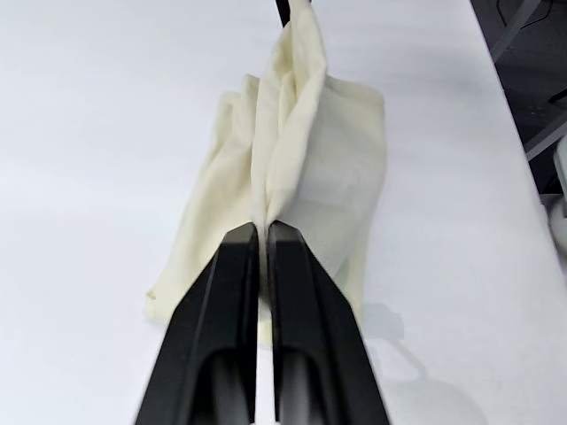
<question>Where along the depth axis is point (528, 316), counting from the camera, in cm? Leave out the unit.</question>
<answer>19</answer>
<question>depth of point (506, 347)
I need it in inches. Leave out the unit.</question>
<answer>7</answer>
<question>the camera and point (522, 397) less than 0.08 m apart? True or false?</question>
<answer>false</answer>
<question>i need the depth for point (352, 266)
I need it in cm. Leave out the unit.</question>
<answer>20</answer>
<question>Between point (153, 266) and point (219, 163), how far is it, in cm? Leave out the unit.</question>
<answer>10</answer>
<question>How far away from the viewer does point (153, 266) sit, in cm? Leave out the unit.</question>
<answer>21</answer>
